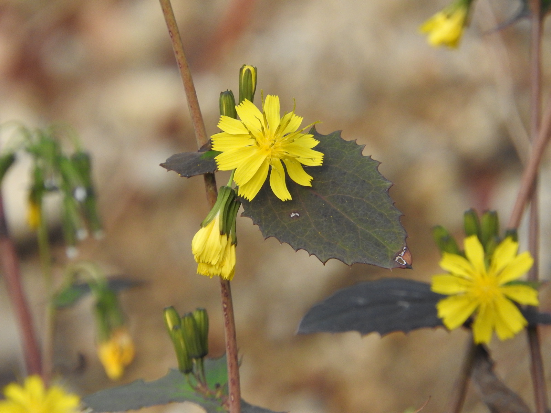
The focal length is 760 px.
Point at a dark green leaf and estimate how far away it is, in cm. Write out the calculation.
Location: (337, 210)
Edge pixels: (243, 200), (403, 228)
Apparent size = √((403 − 243)² + (228 − 200)²) = 162 px
True size ≈ 2.1 cm
Distance = focal length × true size ÷ apparent size = 760 × 2.1 ÷ 162 = 9.9 cm
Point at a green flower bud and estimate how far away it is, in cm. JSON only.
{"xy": [202, 329], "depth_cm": 11.4}
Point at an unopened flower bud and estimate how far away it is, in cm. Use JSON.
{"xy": [181, 351], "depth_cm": 11.2}
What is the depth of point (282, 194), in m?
0.100
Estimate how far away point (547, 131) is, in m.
0.148
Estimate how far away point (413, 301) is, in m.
0.151
